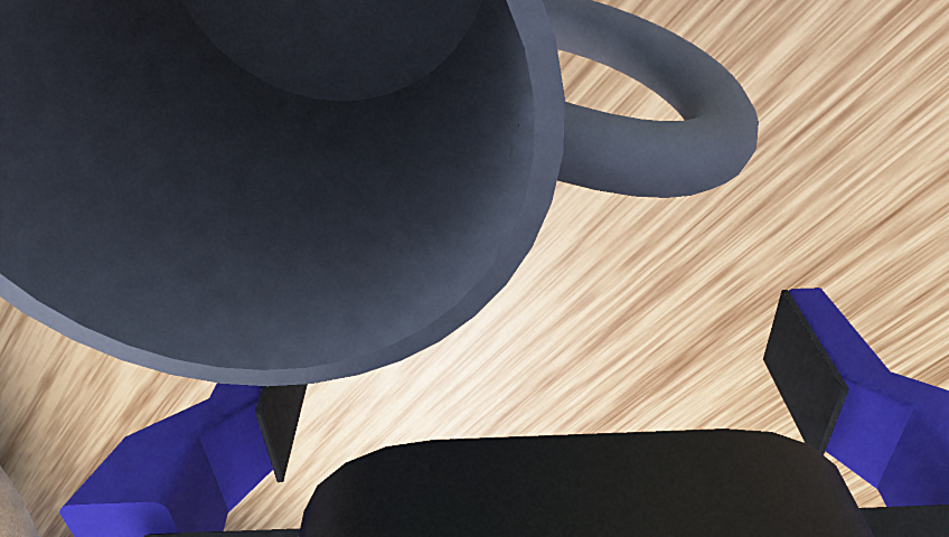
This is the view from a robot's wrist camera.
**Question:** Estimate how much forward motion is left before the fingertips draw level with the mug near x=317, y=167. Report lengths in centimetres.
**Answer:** approx. 1.8cm

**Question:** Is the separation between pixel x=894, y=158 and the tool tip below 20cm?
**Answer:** yes

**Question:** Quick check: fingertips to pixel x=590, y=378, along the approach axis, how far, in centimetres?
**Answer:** approx. 5.6cm

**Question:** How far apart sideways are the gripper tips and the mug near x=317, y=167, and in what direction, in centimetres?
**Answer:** left 4.1cm

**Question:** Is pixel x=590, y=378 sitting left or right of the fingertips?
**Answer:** right

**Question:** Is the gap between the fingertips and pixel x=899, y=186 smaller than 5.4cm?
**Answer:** no

